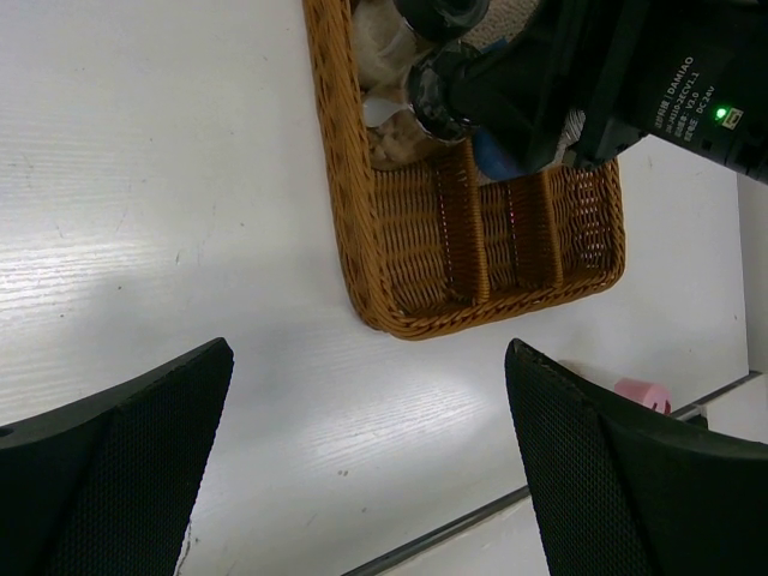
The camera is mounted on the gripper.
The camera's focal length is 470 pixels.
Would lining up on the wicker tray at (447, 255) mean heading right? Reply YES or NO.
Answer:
YES.
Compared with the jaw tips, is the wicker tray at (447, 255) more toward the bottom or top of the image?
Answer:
Top.
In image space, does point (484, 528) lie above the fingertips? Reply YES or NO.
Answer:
NO.
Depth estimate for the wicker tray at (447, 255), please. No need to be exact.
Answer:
42 centimeters.
